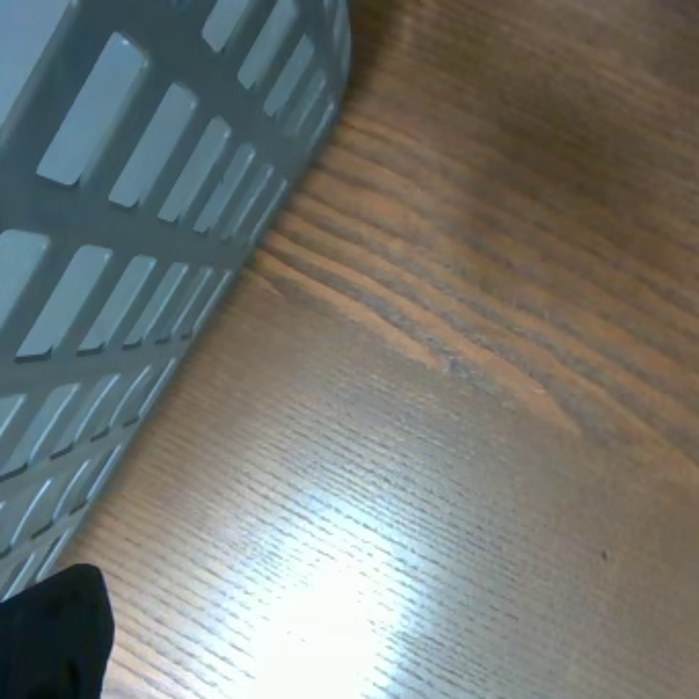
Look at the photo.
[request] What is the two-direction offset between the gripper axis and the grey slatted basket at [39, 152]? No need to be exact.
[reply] 0.07 m to the left; 0.06 m up.
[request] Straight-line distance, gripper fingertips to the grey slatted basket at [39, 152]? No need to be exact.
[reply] 0.10 m.
